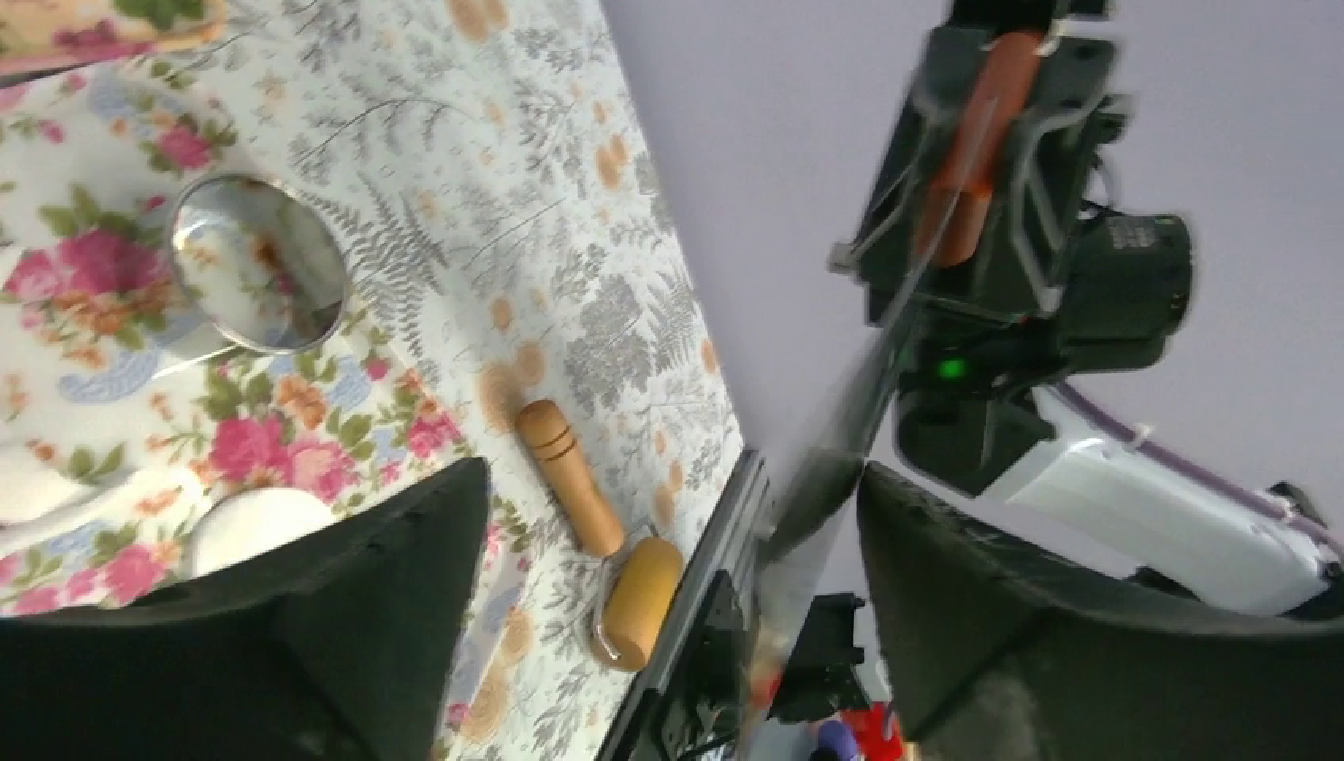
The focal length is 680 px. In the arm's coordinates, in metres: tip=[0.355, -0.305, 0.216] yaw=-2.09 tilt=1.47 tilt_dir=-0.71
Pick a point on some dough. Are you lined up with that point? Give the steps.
Dough: pixel (273, 516)
Spot straight below the gripper: (151, 567)
Offset right in the picture ≈ 0.035 m
Offset up in the picture ≈ 0.027 m
Picture right, in the arm's axes = (cos(yaw), sin(yaw)) = (cos(-2.09), sin(-2.09)) = (-0.496, -0.868)
Picture up, in the arm's axes = (-sin(yaw), cos(yaw)) = (0.868, -0.496)
Move = offset right × picture right + offset up × picture up = 0.035 × (-0.496, -0.868) + 0.027 × (0.868, -0.496) = (0.006, -0.044) m
Target = tip + move = (0.355, -0.305) + (0.006, -0.044) = (0.361, -0.349) m
Length of the move = √(0.006² + (-0.044)²) = 0.044 m
Lined up (within 0.02 m)? 0.044 ≥ 0.02, so no
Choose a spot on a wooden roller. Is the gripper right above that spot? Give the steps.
Wooden roller: pixel (544, 427)
Spot straight below the gripper: (151, 567)
Offset right in the picture ≈ 0.180 m
Offset up in the picture ≈ 0.122 m
Picture right, in the arm's axes = (cos(yaw), sin(yaw)) = (cos(-2.09), sin(-2.09)) = (-0.496, -0.868)
Picture up, in the arm's axes = (-sin(yaw), cos(yaw)) = (0.868, -0.496)
Move = offset right × picture right + offset up × picture up = 0.180 × (-0.496, -0.868) + 0.122 × (0.868, -0.496) = (0.017, -0.217) m
Target = tip + move = (0.355, -0.305) + (0.017, -0.217) = (0.372, -0.522) m
Length of the move = √(0.017² + (-0.217)²) = 0.218 m
Lined up (within 0.02 m)? 0.218 ≥ 0.02, so no
